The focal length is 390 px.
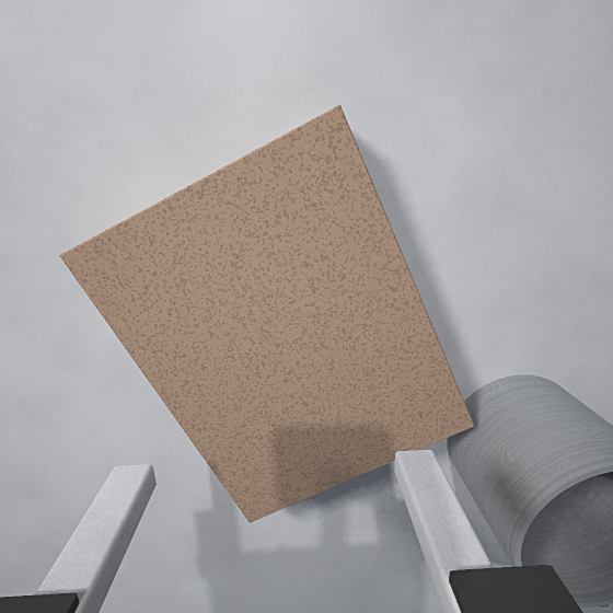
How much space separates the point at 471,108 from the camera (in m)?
0.195

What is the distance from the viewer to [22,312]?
217 millimetres

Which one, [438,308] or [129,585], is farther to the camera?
[129,585]

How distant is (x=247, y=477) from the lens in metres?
0.223

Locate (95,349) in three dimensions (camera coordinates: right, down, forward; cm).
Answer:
(-12.2, 2.5, 22.6)

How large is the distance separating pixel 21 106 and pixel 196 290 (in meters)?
0.121

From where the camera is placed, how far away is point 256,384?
0.205 meters

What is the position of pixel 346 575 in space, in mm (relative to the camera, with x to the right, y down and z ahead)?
(30, 199, 289)

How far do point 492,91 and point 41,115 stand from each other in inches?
8.68

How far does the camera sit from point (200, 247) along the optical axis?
0.181 meters

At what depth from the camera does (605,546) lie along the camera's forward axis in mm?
212

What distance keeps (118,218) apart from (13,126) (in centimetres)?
6.2

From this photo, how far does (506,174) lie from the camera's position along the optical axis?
0.675ft

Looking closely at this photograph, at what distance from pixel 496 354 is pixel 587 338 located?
56mm

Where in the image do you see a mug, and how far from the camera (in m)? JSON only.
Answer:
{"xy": [532, 466], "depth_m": 0.184}

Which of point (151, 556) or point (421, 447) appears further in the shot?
point (151, 556)

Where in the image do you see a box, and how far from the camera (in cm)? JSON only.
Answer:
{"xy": [278, 320], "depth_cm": 19.4}

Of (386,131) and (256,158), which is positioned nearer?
(256,158)

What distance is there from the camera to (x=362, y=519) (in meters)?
0.274
